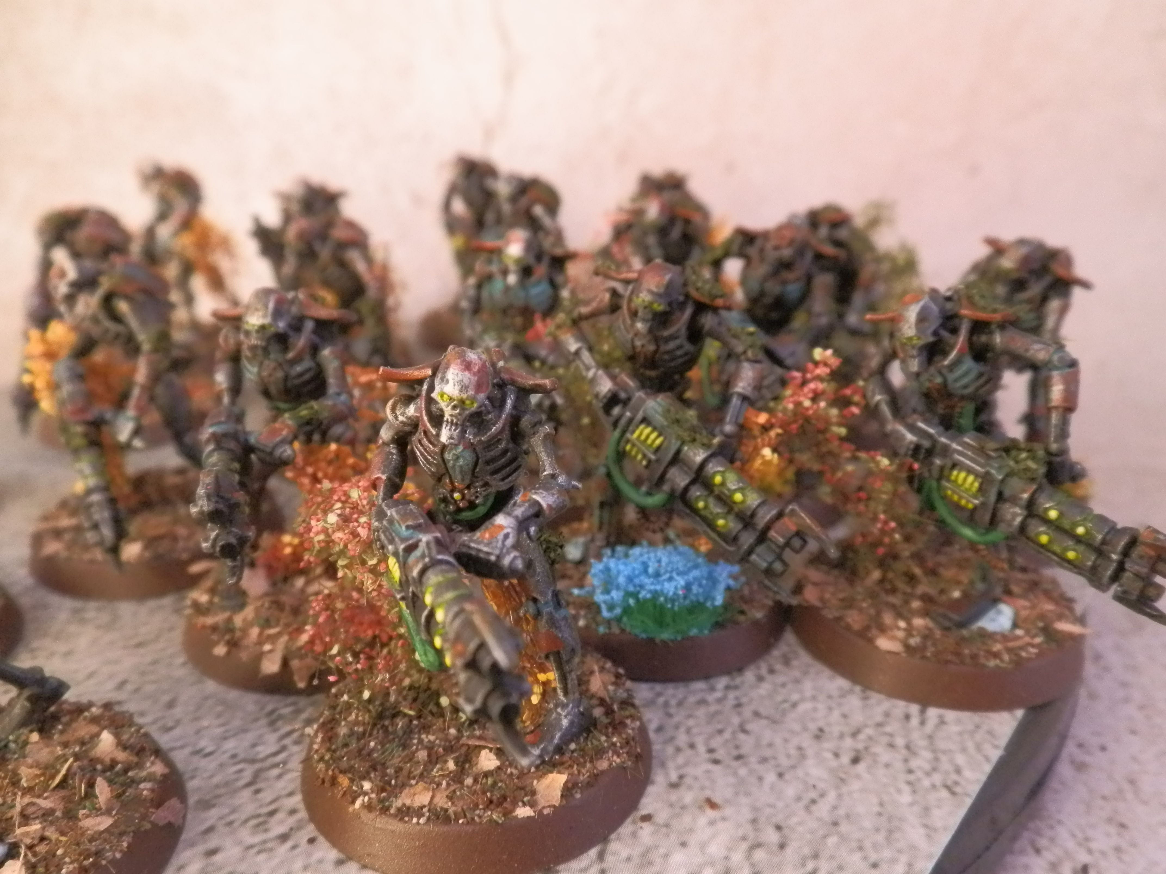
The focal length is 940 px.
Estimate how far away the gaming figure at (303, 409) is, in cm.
9.6
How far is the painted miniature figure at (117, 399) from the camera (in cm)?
11.6
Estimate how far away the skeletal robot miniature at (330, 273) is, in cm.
15.9
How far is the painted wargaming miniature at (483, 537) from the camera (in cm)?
7.5
